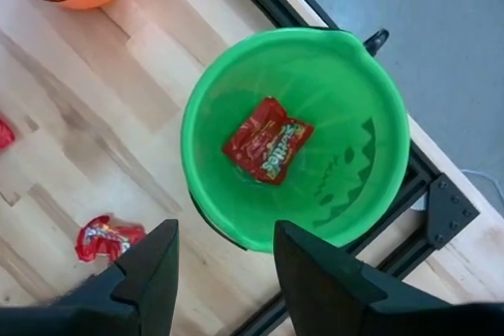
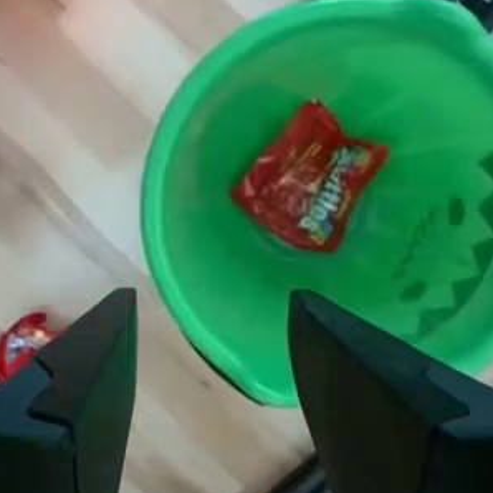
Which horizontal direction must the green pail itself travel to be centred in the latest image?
left
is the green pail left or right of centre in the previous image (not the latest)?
right
